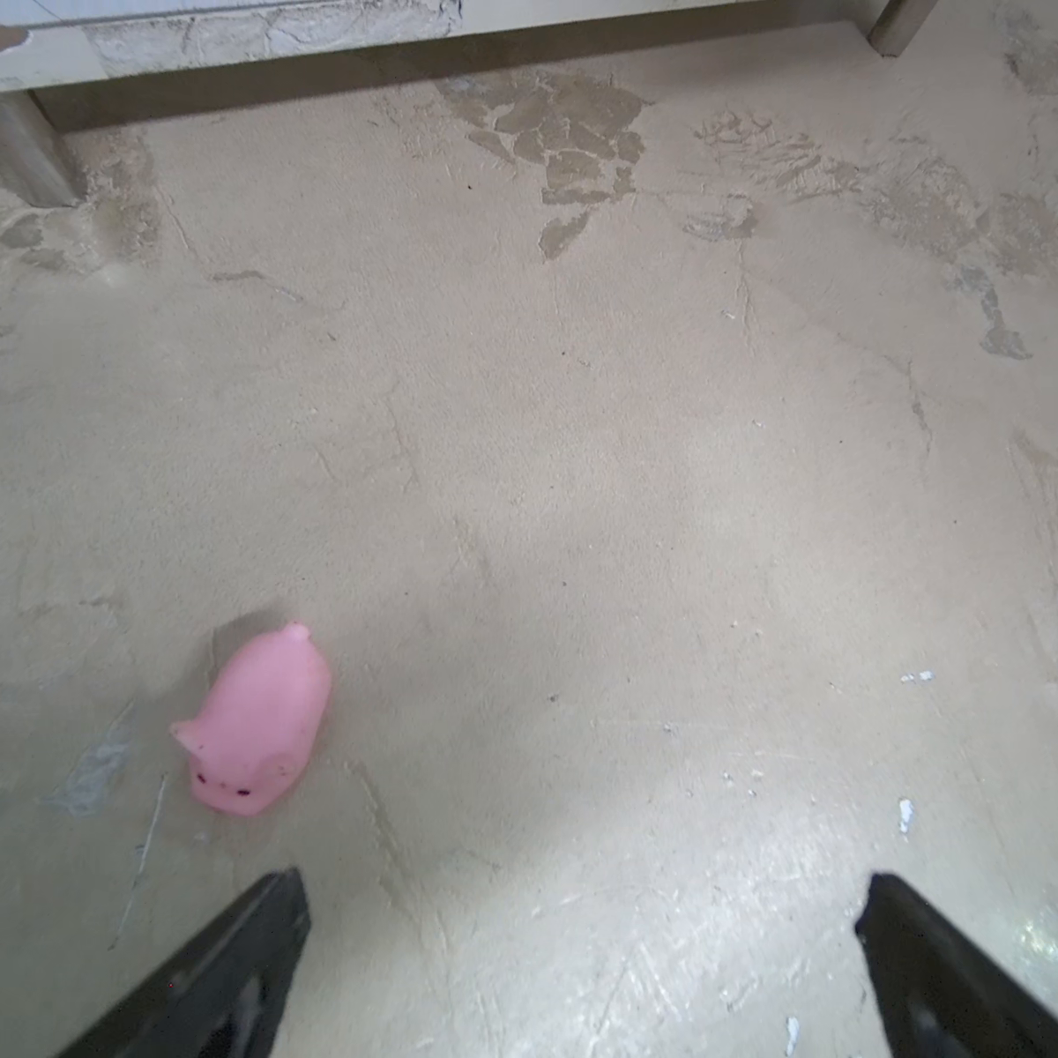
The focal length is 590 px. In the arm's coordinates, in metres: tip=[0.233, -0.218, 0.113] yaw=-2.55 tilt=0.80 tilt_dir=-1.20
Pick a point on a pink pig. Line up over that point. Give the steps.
Pink pig: at (249, 736)
Spot straight below the gripper: (506, 781)
Error right in the image ≈ -0.072 m
Error up in the image ≈ 0.015 m
Image right, in the arm's axes = (cos(yaw), sin(yaw)) = (cos(-2.55), sin(-2.55)) = (-0.830, -0.558)
Image up, in the arm's axes = (-sin(yaw), cos(yaw)) = (0.558, -0.830)
Move = error right * image right + error up * image up = -0.072 * (-0.830, -0.558) + 0.015 * (0.558, -0.830) = (0.068, 0.028) m
New position = tip + move = (0.233, -0.218) + (0.068, 0.028) = (0.301, -0.190) m
Distance to move = sqrt(0.068^2 + 0.028^2) = 0.074 m
Lined up before the move (within 0.02 m)? 0.074 >= 0.02, so no
